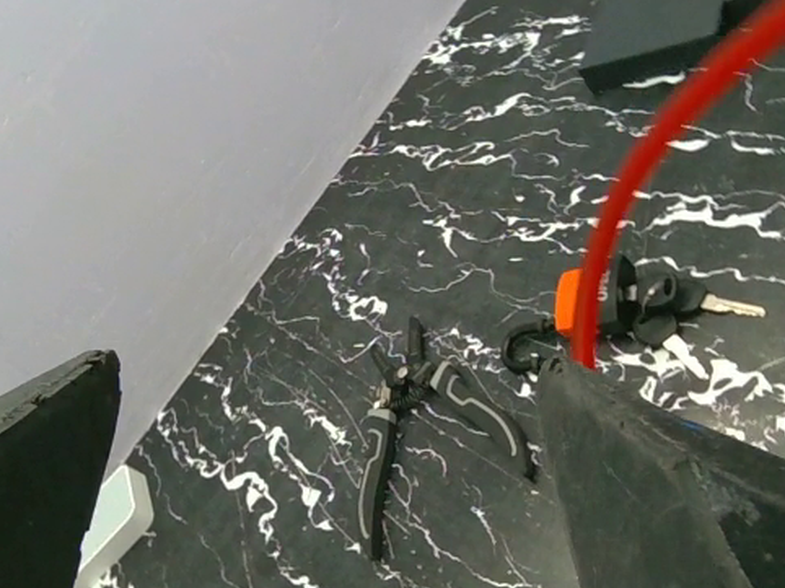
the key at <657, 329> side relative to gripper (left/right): right
